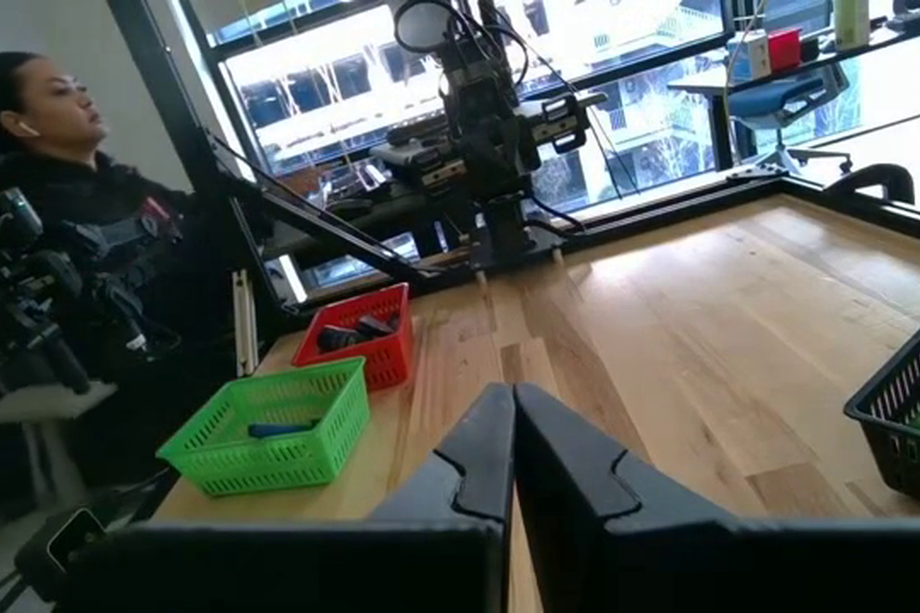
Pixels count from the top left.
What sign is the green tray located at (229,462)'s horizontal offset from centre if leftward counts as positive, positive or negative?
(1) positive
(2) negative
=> 1
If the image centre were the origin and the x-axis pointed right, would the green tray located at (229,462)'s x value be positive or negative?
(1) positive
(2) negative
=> 2
